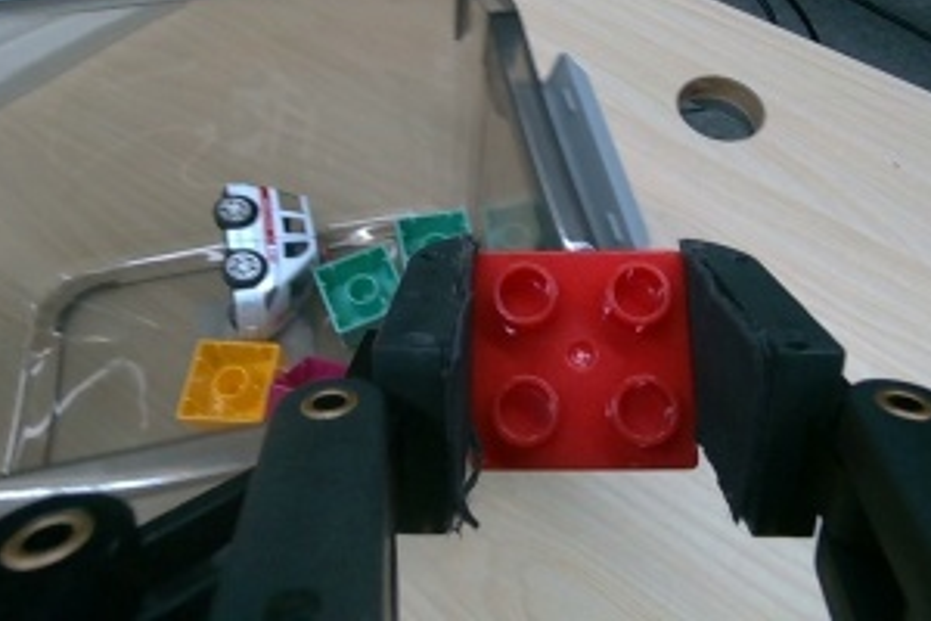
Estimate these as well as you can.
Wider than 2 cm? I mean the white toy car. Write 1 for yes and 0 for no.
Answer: 1
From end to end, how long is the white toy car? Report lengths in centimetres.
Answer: 5.7 cm
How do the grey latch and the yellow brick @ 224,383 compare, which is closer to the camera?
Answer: The grey latch
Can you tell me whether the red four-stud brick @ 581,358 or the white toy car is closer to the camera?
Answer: The red four-stud brick
